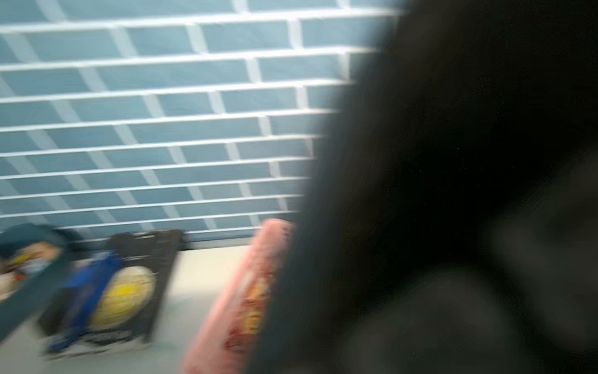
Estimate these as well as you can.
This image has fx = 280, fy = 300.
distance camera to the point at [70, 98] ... 44.5 centimeters
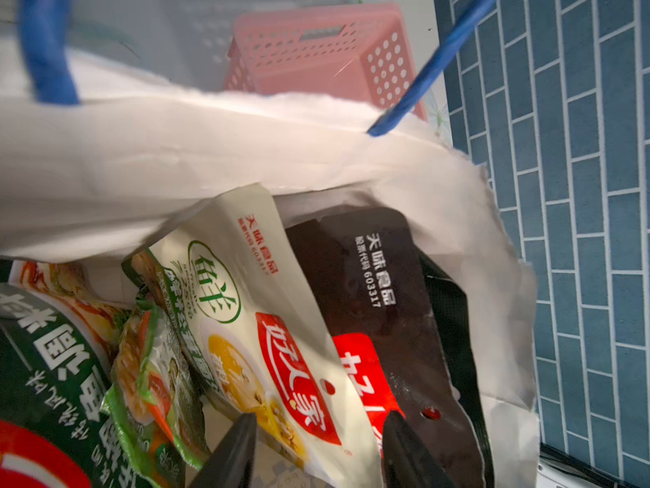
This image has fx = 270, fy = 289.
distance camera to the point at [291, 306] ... 11.7 centimeters
